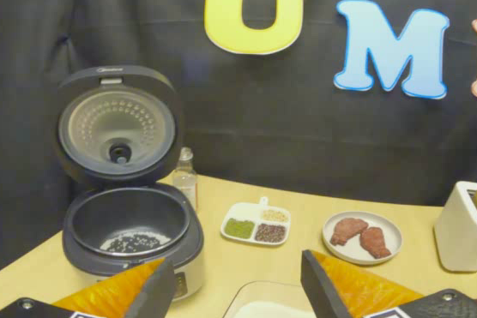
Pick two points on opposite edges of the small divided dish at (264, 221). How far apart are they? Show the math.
True size ≈ 17.3 cm
Edge pixels: (225, 215), (289, 225)
Size in the image = √((289 - 225)² + (225 - 215)²) = 65 px
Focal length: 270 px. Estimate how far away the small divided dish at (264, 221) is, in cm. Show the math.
Depth = focal length × true size / size in the image = 270 × 17.3 / 65 = 71.9 cm
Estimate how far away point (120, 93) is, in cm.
42.1
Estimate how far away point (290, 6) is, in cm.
74.9
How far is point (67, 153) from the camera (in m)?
0.45
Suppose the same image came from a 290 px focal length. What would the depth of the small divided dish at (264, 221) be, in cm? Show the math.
Depth = focal length × true size / size in the image = 290 × 17.3 / 65 = 77.2 cm
